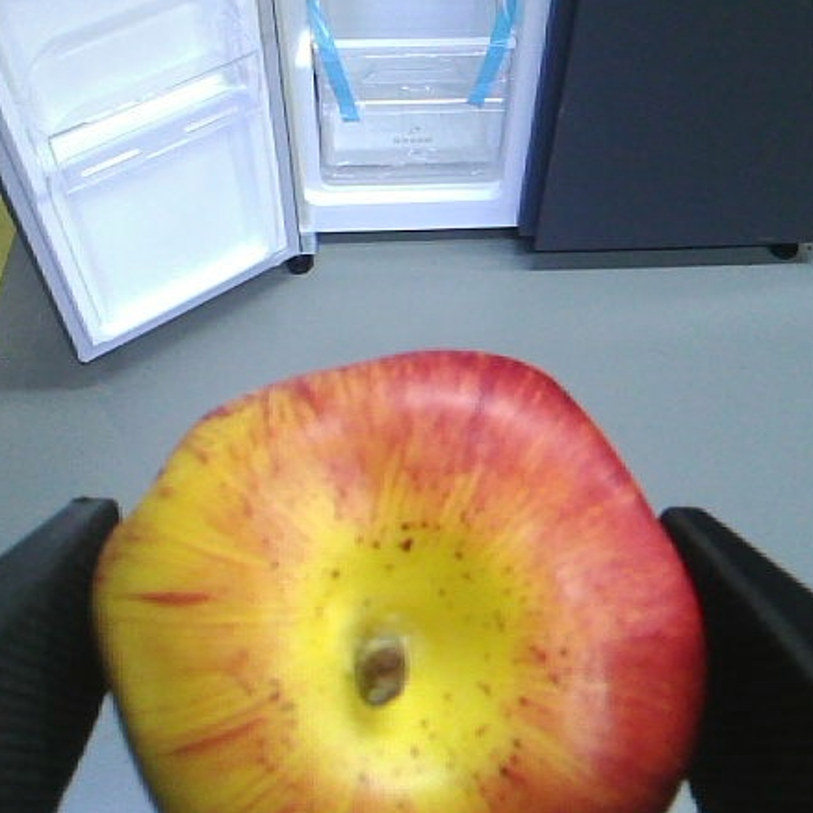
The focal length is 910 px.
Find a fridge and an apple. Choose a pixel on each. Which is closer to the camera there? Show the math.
Fridge: at (195, 99), depth ≈ 112.1 cm
Apple: at (392, 591), depth ≈ 9.7 cm
Comparison: 9.7 < 112.1
Closer to the camera: apple
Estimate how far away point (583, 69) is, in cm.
122.7
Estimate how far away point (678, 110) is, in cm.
128.1
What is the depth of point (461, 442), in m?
0.102
